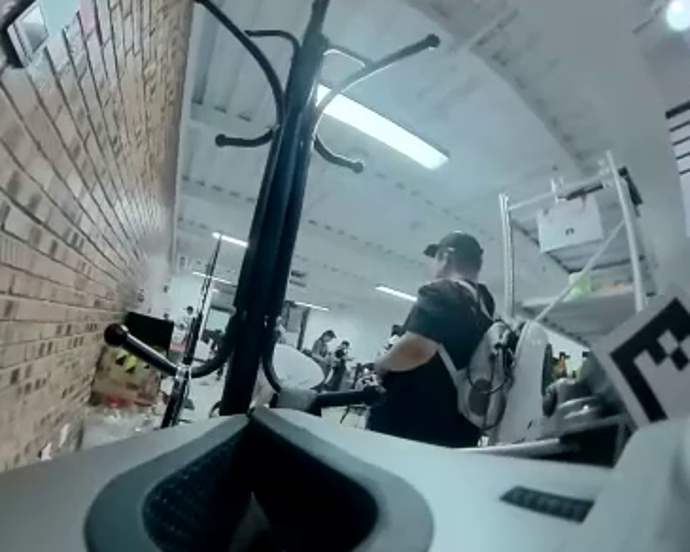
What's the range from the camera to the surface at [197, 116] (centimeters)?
approx. 201.2 centimeters
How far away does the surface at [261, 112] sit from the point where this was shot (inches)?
approx. 84.3 inches
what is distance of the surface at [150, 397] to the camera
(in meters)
approx. 1.350 meters
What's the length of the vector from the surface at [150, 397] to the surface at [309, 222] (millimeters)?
approx. 3125 millimeters
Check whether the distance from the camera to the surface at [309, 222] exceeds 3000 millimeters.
yes
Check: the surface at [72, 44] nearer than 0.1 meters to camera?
no
